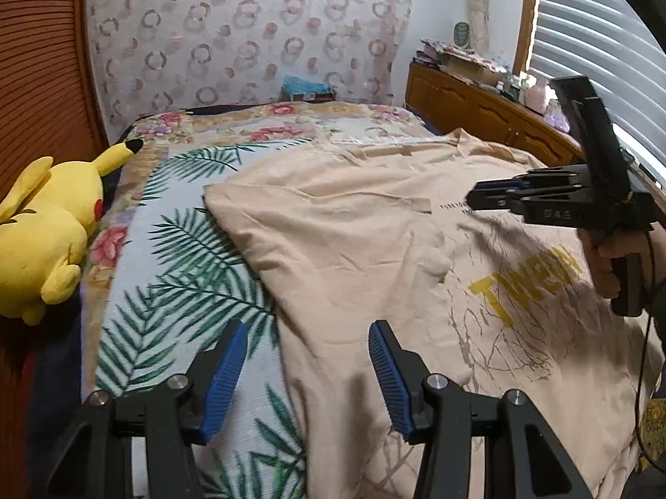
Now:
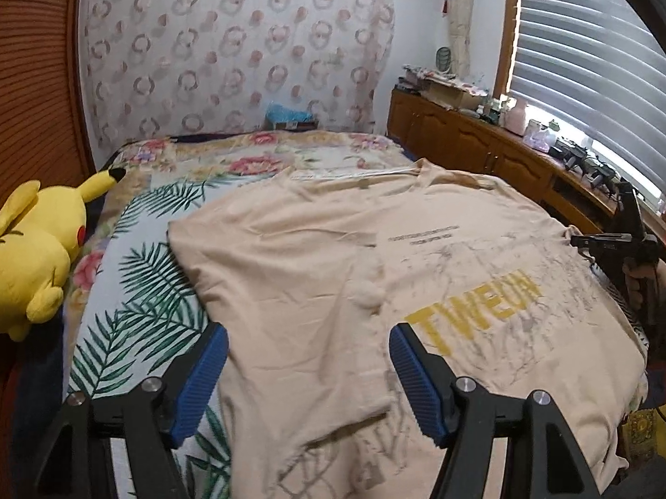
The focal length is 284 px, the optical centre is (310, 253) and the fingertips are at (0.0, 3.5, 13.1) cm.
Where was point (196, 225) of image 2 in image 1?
[237, 188]
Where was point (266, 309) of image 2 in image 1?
[329, 277]
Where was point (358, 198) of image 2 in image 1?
[403, 164]
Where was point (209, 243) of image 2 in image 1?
[257, 206]
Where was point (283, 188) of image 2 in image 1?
[326, 152]
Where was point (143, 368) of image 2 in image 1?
[188, 351]
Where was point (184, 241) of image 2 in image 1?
[227, 204]
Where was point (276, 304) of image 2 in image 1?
[339, 271]
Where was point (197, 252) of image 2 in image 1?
[244, 215]
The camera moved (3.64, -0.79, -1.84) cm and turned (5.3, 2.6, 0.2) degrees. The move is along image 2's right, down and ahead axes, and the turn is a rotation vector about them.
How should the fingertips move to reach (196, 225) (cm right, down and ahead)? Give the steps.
Same point in image 1: (237, 188)
Lens distortion: too large to triangulate
Estimated depth ~ 26.2 cm
Right of the camera ~ -11.2 cm
Down from the camera ~ -2.8 cm
From the fingertips = (right, down, depth) - fingertips = (-11.2, -2.8, 26.2) - (0.0, 3.5, 13.1) = (-11.2, -6.3, 13.1) cm
If I closed now, would that point be between the fingertips? no
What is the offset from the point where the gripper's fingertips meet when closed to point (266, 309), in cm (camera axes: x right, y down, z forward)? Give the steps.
Same point in image 1: (329, 277)
Lens distortion: small
Without the rotation = (329, 277) rotated by (-5.3, -2.6, -0.2) degrees = (316, 304)
Disparity in x = 316 - 266 = 50 px
Pixels from centre = 316 - 310 = 6 px
Depth = (focal length * move right - pixels from centre * move ahead) / disparity = (284 * 3.64 - 6 * (-1.84)) / 50 = (1033.76 - (-11.04)) / 50 = 1044.8 / 50 = 20.9 cm
Right of the camera = (x - centre x) * depth / focal length = (266 - 310) * 20.9 / 284 = -3.2 cm
Down from the camera = (y - centre y) * depth / focal length = (309 - 253) * 20.9 / 284 = 4.1 cm
From the fingertips = (right, down, depth) - fingertips = (-3.2, 4.1, 20.9) - (0.0, 3.5, 13.1) = (-3.2, 0.6, 7.8) cm
If I closed now, would that point be between the fingertips? no
